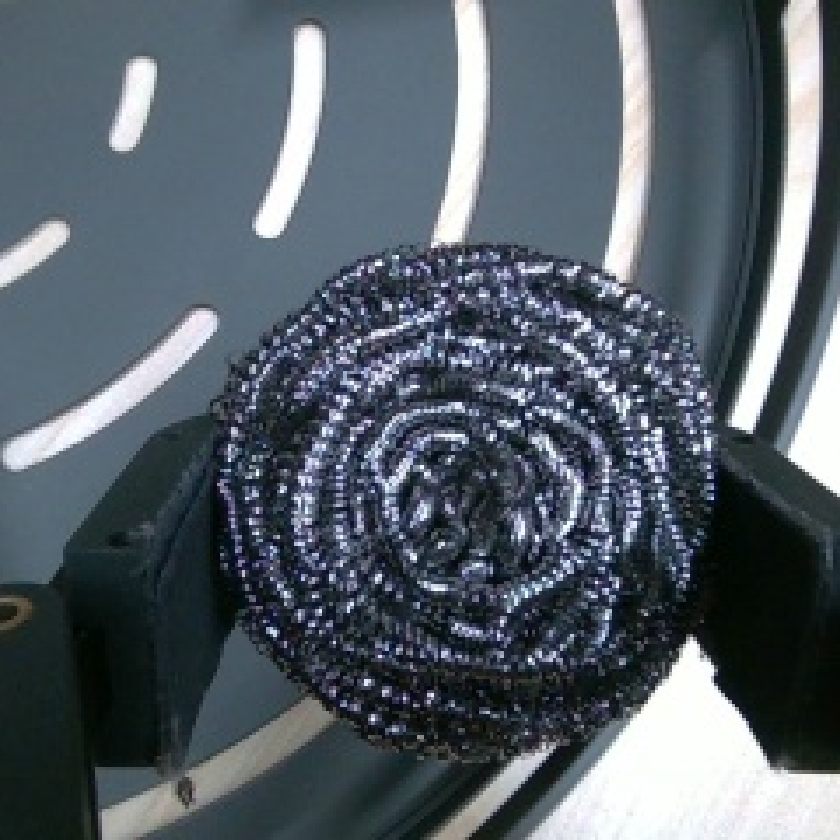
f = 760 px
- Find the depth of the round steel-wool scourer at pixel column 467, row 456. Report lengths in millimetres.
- 81 millimetres
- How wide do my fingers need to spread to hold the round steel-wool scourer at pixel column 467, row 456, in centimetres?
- 5.4 centimetres
